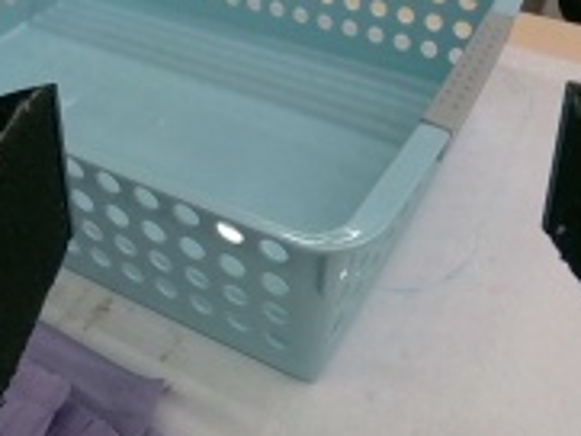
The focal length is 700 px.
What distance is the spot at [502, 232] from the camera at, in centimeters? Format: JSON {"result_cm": 30}
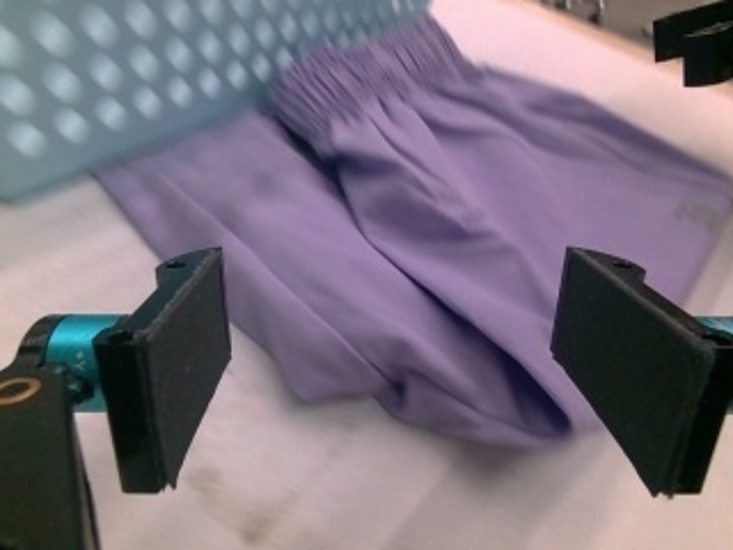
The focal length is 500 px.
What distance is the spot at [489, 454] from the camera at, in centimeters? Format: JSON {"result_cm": 14}
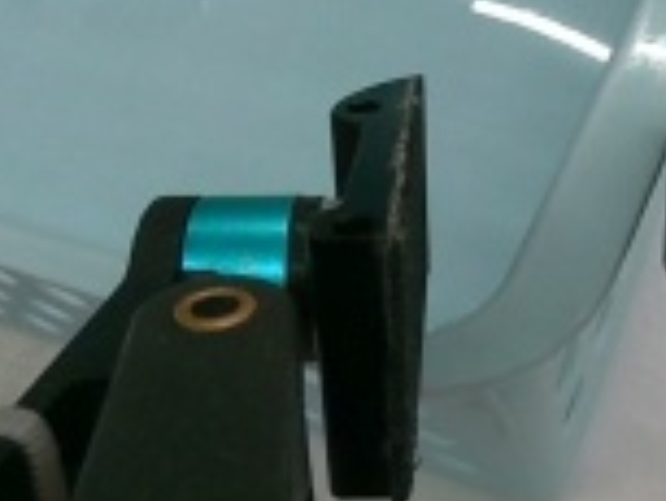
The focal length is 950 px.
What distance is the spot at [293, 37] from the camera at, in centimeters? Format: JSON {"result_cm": 25}
